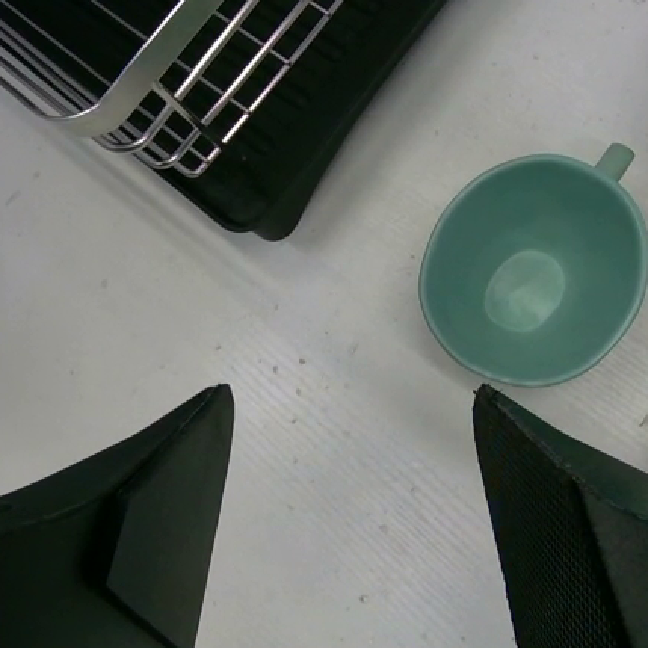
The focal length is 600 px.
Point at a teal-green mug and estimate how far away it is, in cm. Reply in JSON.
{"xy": [540, 254], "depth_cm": 28.8}
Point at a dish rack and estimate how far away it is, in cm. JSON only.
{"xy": [260, 111], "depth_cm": 28.4}
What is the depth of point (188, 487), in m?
0.11
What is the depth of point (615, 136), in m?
0.29
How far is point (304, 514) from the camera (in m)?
0.30
